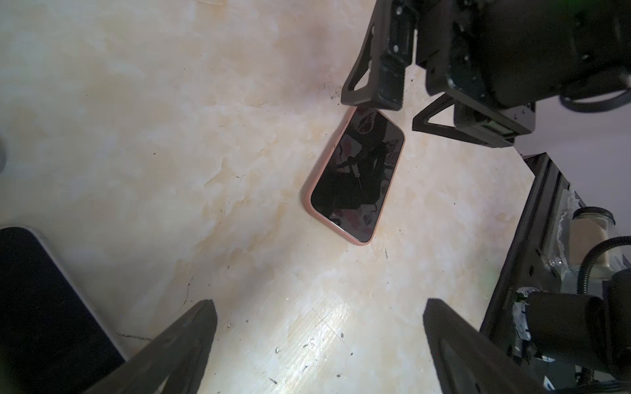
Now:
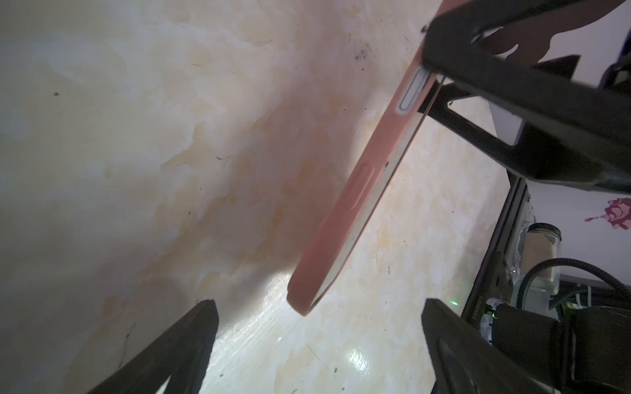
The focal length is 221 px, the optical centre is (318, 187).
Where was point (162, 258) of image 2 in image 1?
[206, 238]
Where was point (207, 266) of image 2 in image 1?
[233, 244]
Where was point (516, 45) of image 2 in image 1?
hidden
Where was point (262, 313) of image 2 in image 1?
[273, 279]
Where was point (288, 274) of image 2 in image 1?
[291, 252]
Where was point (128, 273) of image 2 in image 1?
[189, 246]
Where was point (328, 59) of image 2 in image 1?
[308, 104]
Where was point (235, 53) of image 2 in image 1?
[243, 114]
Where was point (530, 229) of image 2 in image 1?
[575, 216]
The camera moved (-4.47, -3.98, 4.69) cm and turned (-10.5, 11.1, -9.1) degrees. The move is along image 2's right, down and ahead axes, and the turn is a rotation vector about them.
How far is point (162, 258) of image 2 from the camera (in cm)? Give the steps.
In image 1: (206, 238)
Lens distortion: small
With the camera's turn undone = (206, 238) rotated by (10.5, -11.1, 9.1) degrees = (144, 177)
Disparity in y = 177 - 258 = -81 px
Pixels from centre = 177 - 187 = -10 px
Depth = (focal length * move down - pixels from centre * move ahead) / disparity = (221 * (-3.98) - (-10) * 4.69) / (-81) = (-879.58 - (-46.9)) / (-81) = -832.68 / (-81) = 10.3 cm
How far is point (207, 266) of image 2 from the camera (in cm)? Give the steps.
In image 1: (233, 244)
Lens distortion: small
With the camera's turn undone = (233, 244) rotated by (10.5, -11.1, 9.1) degrees = (177, 187)
Disparity in y = 187 - 266 = -79 px
Pixels from centre = 187 - 187 = 0 px
Depth = (focal length * move down - pixels from centre * move ahead) / disparity = (221 * (-3.98) - 0 * 4.69) / (-79) = (-879.58 - 0) / (-79) = -879.58 / (-79) = 11.1 cm
